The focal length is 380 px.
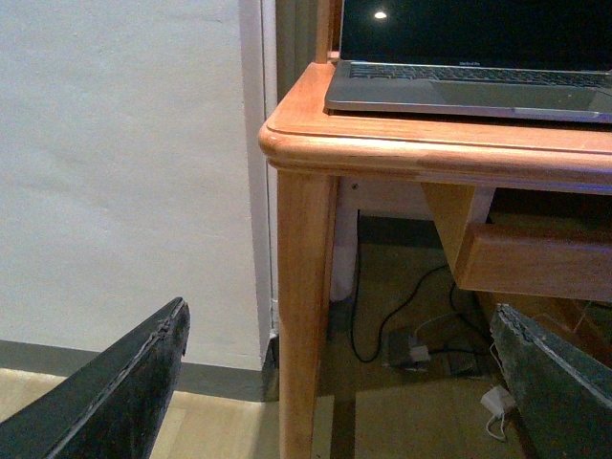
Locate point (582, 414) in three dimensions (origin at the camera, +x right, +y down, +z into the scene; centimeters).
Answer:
(5.3, 3.4, 7.2)

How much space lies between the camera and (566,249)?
26.1cm

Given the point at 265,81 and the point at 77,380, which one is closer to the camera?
the point at 77,380

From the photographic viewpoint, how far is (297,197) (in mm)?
287

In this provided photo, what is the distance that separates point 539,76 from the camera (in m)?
0.411

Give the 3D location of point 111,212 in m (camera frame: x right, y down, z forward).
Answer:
(-0.345, -0.039, 0.675)

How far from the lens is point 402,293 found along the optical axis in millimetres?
1314

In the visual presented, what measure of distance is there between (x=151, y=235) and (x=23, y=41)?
338mm

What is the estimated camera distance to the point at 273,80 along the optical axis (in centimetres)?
63.5

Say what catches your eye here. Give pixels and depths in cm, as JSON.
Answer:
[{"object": "power strip", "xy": [422, 349], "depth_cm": 105.8}]

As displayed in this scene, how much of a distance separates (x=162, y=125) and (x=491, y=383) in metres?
0.991

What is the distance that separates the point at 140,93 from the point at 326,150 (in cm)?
42.4

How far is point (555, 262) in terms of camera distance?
26.5 cm

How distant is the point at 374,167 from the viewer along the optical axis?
0.251 meters

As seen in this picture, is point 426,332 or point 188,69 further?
point 426,332

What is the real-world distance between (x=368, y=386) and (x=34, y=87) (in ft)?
3.064

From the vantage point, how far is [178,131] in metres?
0.578

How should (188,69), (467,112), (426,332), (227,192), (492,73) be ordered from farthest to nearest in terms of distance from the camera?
1. (426,332)
2. (227,192)
3. (188,69)
4. (492,73)
5. (467,112)
